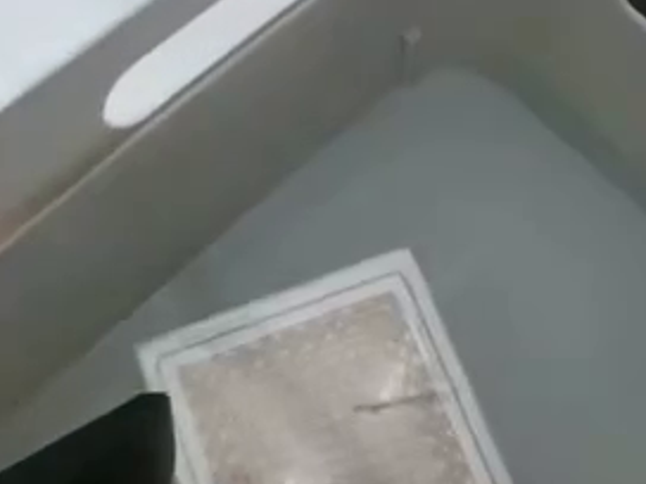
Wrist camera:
Q: Camera distance of the spot at [528, 376], in centimetres?
A: 16.7 centimetres.
Q: Camera distance of the spot at [628, 1], in centimetres?
A: 16.1 centimetres.
Q: Camera distance of the spot at [62, 247], in centimetres?
A: 14.1 centimetres.
